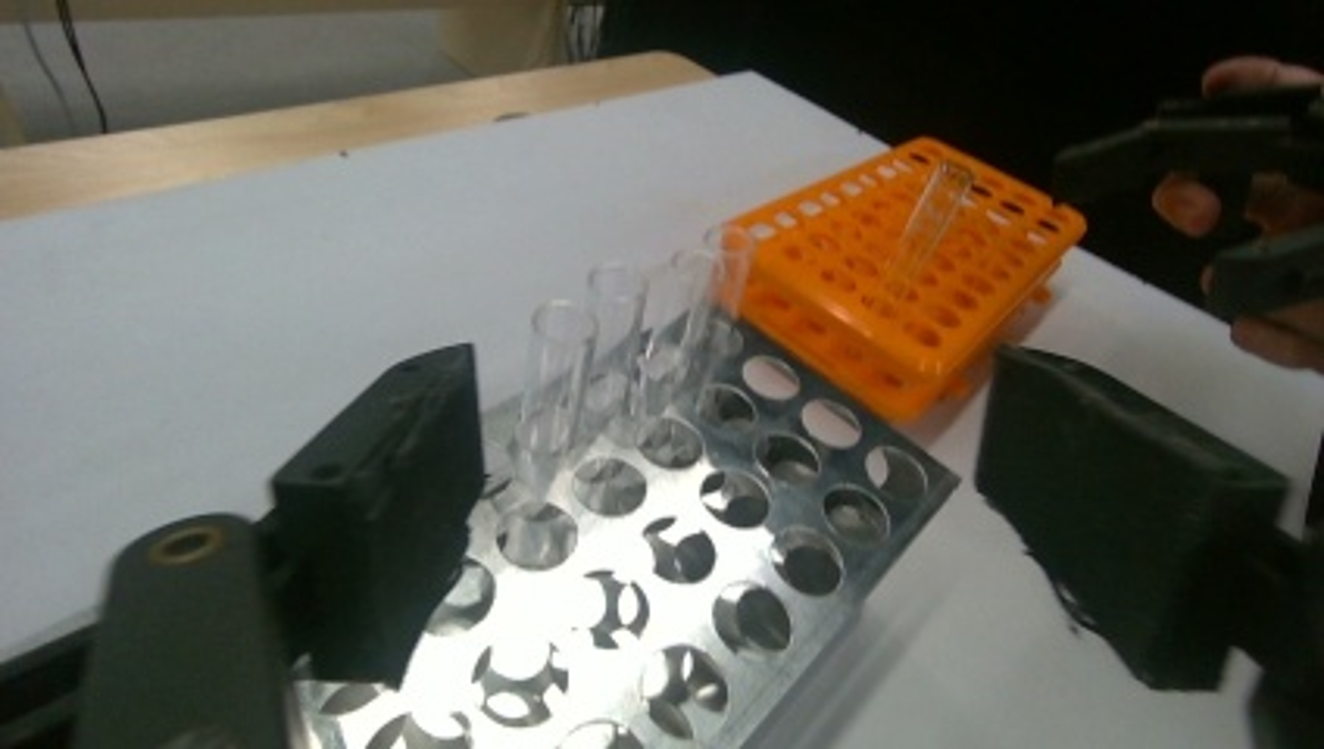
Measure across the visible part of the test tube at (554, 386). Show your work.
Real span ≈ 4.7 cm
Opposite edges: (540, 489), (567, 301)
Apparent span = √((567 - 540)² + (489 - 301)²) = 190 px
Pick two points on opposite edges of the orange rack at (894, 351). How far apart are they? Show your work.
Real span ≈ 12.3 cm
Opposite edges: (803, 189), (999, 328)
Apparent span = √((999 - 803)² + (328 - 189)²) = 240 px
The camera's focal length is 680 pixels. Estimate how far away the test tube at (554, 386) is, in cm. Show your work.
Distance = focal length · real span / apparent span = 680 · 4.7 / 190 = 16.8 cm
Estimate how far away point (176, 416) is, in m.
0.24
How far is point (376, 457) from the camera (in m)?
0.07
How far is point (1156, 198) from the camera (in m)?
0.29
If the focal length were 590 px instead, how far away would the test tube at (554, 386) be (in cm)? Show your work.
Distance = focal length · real span / apparent span = 590 · 4.7 / 190 = 14.6 cm
